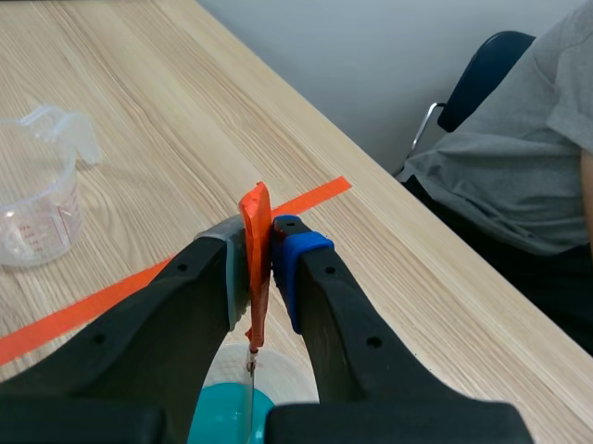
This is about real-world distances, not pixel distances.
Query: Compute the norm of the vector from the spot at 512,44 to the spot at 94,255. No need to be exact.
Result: 80cm.
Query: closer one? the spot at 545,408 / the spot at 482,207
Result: The spot at 545,408.
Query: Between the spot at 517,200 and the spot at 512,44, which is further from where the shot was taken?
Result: The spot at 512,44.
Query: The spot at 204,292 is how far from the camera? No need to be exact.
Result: 9cm.
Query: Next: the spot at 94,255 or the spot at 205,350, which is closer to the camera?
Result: The spot at 205,350.
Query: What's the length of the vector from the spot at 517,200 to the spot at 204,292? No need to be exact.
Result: 64cm.
